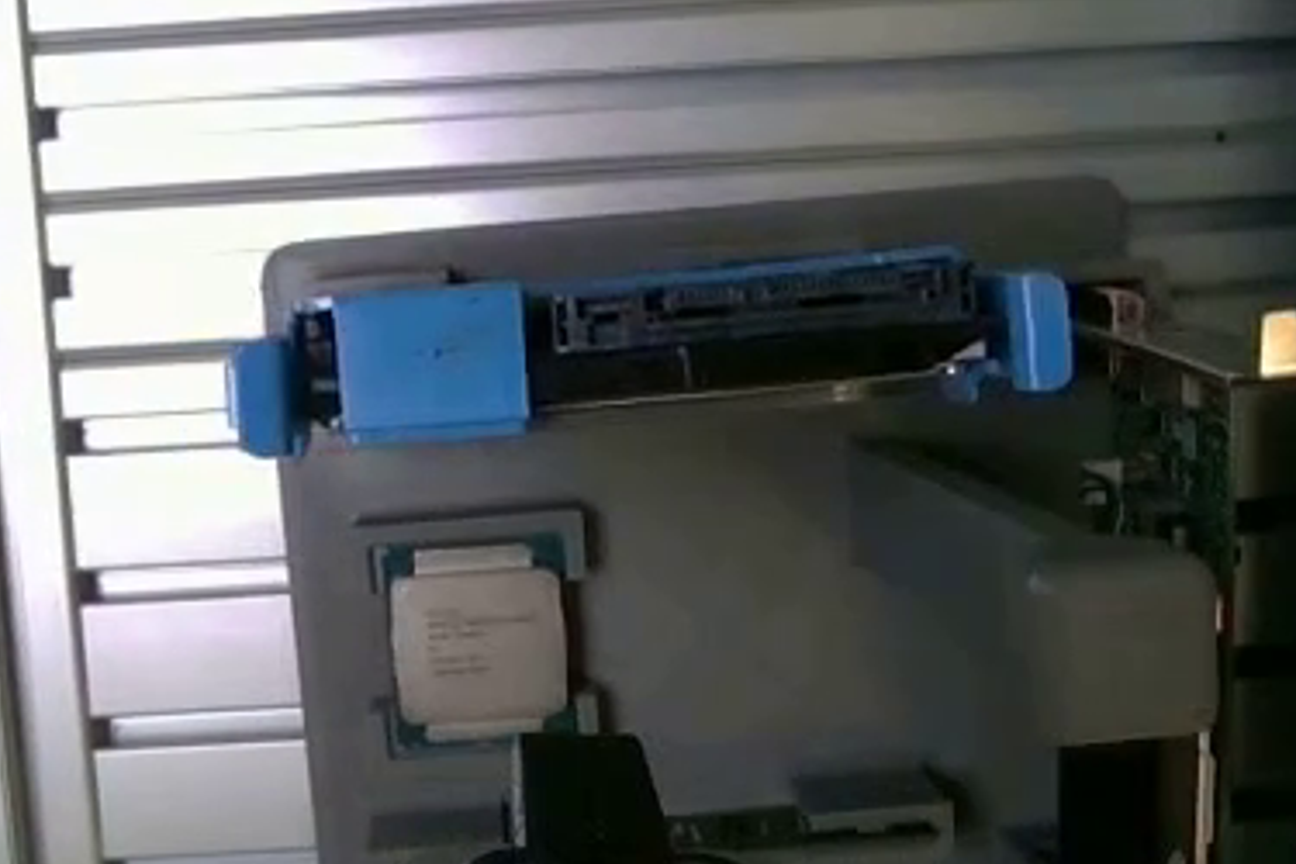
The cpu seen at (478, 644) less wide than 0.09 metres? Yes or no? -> yes
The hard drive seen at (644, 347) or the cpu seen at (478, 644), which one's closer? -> the hard drive
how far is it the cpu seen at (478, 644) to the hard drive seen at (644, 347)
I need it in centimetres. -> approximately 15.9 centimetres
